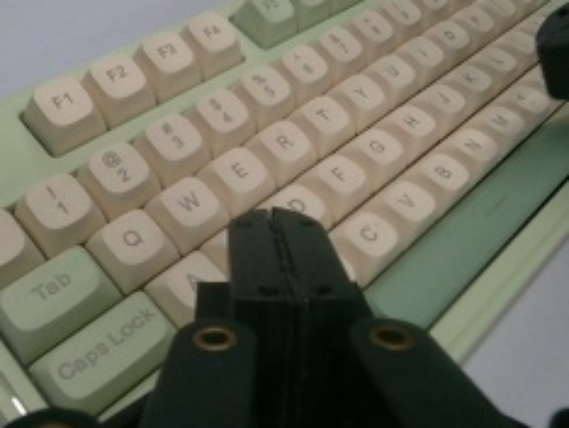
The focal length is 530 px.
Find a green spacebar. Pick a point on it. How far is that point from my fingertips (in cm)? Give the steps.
Where the fingertips would meet: pixel (259, 259), depth ≈ 11.4 cm
Green spacebar: pixel (419, 285), depth ≈ 14.1 cm
Forward = object depth - fingertip depth = 14.1 - 11.4 = 2.7 cm
Right of the fingertips ≈ 4.5 cm
Down from the fingertips ≈ 0.9 cm
Distance = sqrt(forward^2 + right^2 + down^2) = sqrt(2.7^2 + 4.5^2 + 0.9^2) = 5.3 cm
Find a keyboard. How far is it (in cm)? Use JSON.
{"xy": [341, 100], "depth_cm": 17.7}
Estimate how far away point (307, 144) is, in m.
0.162
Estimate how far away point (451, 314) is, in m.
0.142
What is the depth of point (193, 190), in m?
0.146
